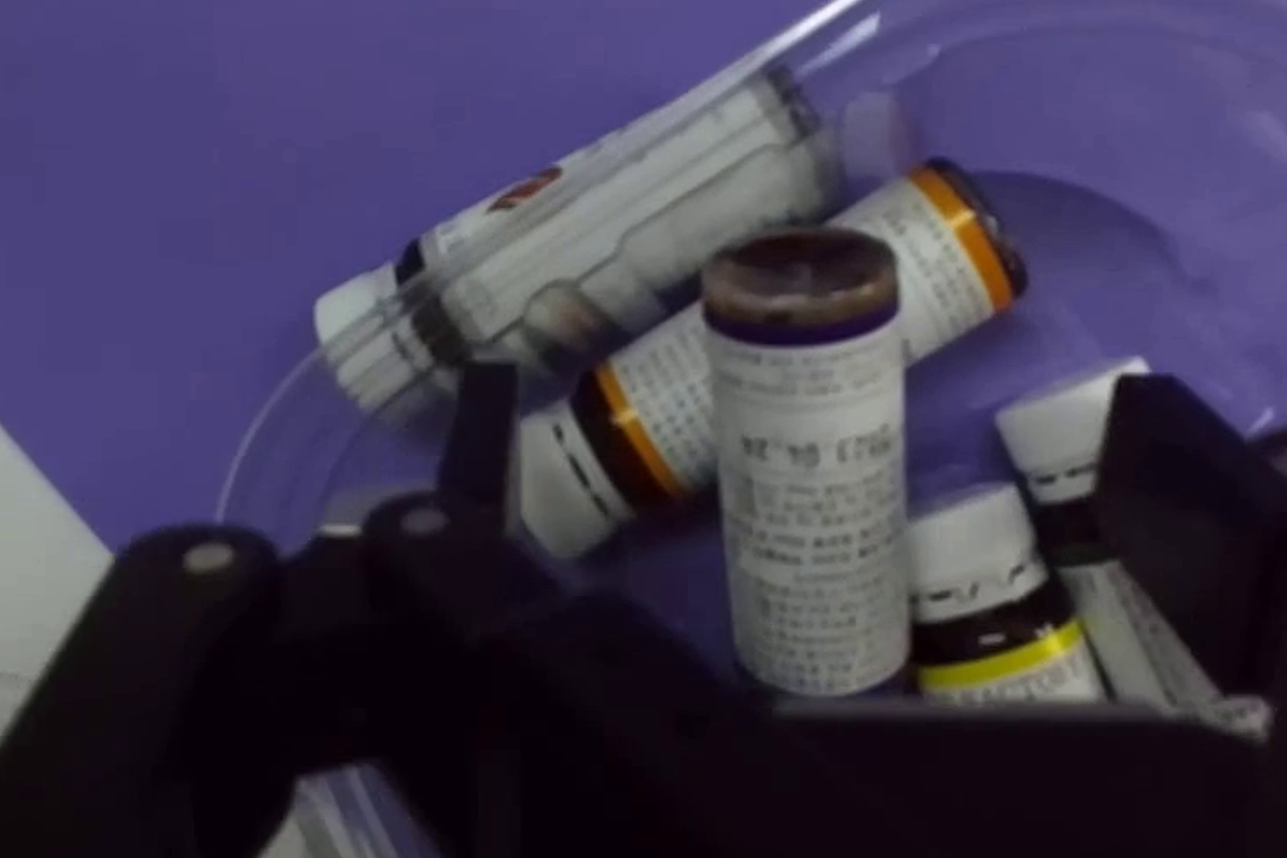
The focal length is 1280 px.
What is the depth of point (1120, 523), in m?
0.159
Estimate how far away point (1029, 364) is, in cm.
19.4
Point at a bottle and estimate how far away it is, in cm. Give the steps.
Location: (797, 289)
Edges: (722, 469), (903, 455)
Size in the image = sqrt((903 - 722)^2 + (469 - 455)^2) = 182 px
Physical size: about 2.2 cm
Depth = focal length * physical size / size in the image = 1280 * 2.2 / 182 = 15.5 cm
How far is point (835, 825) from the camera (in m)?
0.074
